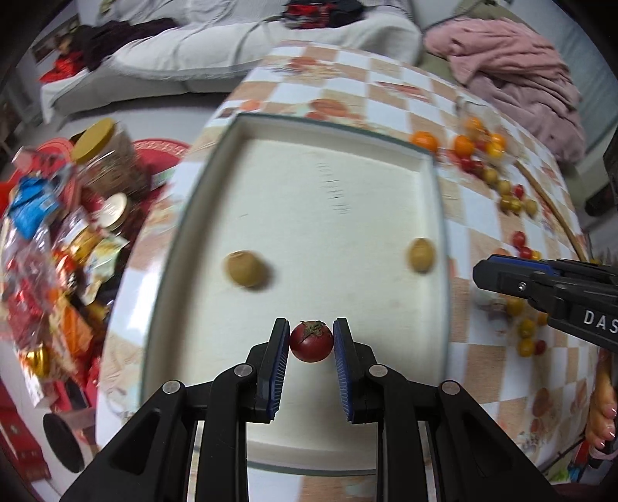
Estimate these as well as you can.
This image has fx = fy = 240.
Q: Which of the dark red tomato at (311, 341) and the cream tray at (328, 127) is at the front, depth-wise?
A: the dark red tomato
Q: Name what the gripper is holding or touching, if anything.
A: a small dark red tomato
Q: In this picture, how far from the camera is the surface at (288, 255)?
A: 18.9 centimetres
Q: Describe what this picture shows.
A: A black two-fingered gripper holds a small red tomato over a pale tray with two brownish round fruits in it, on a table with a checked cloth, with more small fruits to the right and a pile of colorful packets and jars to the left.
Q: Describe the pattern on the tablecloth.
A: It has a checked pattern of tan and white squares with orange-brown designs.
